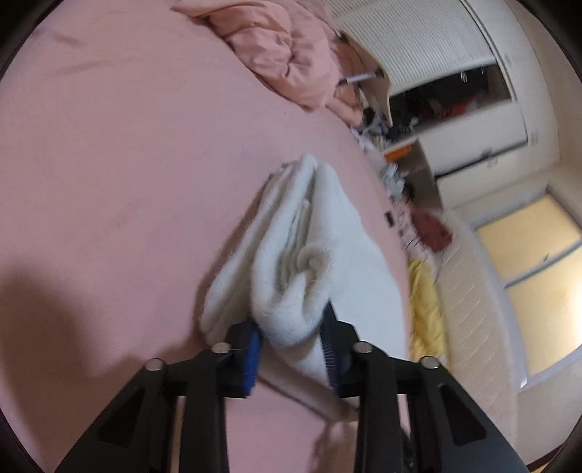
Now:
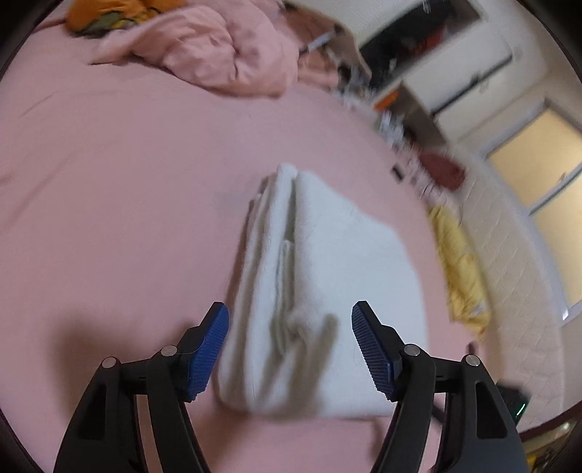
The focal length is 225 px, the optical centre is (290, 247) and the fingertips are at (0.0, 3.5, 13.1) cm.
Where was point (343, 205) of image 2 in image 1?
[350, 206]
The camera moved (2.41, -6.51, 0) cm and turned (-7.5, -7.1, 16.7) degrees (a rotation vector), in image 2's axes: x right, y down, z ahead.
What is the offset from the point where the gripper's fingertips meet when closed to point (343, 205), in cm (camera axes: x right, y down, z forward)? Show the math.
Same point in image 1: (350, 206)
Lens distortion: small
With the camera's turn undone = (350, 206) rotated by (7.5, 7.1, -16.7) degrees = (363, 151)
Parallax in y = 151 − 205 = -54 px
Pixels from centre = 151 − 247 = -96 px
Depth = (focal length × move down − pixels from centre × move ahead) / parallax = (225 × (-6.51) − (-96) × 0) / (-54) = (-1464.75 − 0) / (-54) = -1464.75 / (-54) = 27.1 cm
Right of the camera ≈ 6.5 cm
Down from the camera ≈ -5.3 cm
Offset = (right, down, depth) − fingertips = (6.5, -5.3, 27.1) − (0.0, 3.5, 13.1) = (6.5, -8.8, 14.0) cm
Would the fingertips close on that exact spot? no
